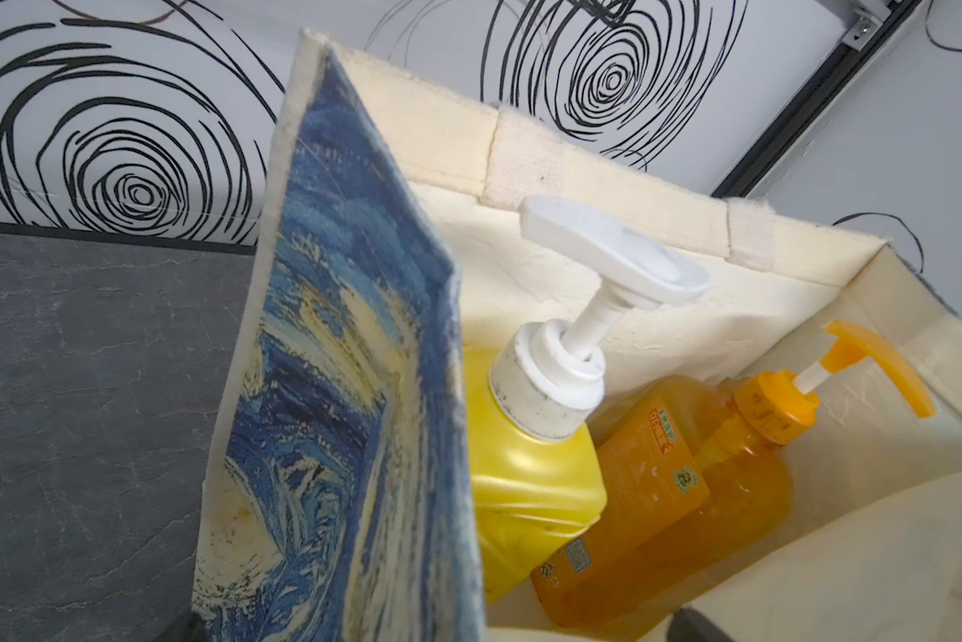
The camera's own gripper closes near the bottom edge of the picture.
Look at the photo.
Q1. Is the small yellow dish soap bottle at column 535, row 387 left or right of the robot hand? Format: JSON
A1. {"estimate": "right"}

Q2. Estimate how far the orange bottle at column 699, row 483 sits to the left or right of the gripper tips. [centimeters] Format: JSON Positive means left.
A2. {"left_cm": -14.4}

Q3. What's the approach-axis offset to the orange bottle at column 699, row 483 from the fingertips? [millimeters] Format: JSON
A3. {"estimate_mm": 145}

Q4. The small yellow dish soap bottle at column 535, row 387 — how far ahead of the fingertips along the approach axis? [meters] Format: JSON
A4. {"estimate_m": 0.068}

